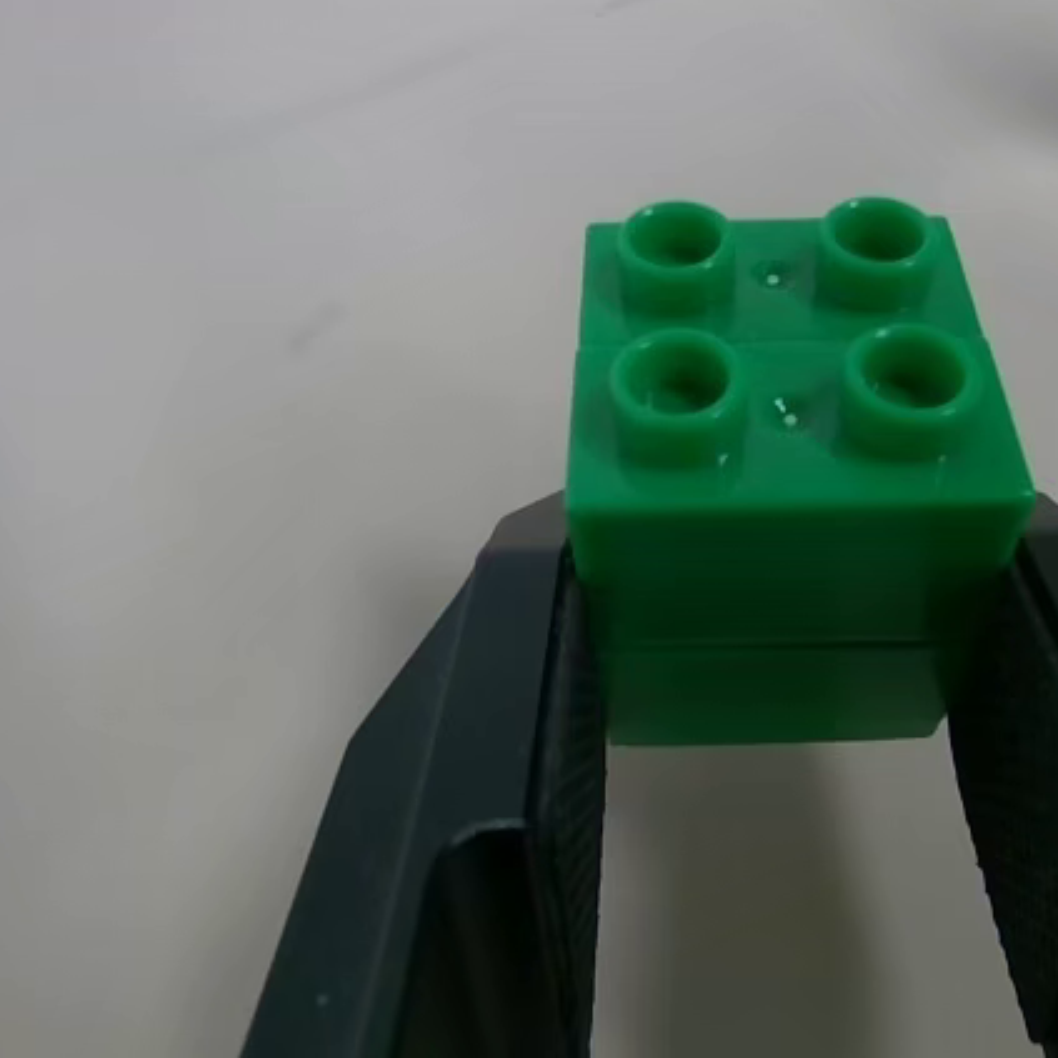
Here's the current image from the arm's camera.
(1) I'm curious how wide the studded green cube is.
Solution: 33 millimetres.
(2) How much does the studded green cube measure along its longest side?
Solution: 49 millimetres.
